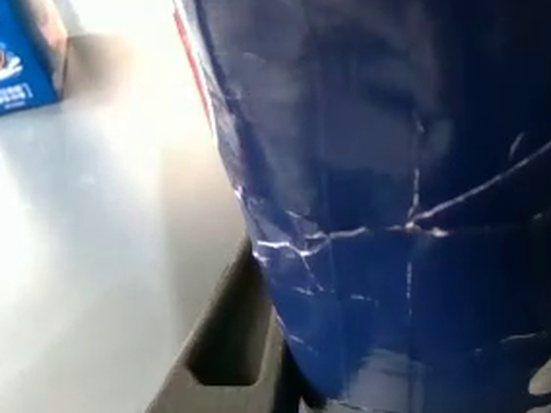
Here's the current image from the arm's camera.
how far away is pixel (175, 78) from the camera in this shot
Approx. 41.9 cm
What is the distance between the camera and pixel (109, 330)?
Approx. 27.4 cm
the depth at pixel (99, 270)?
Approx. 30.3 cm
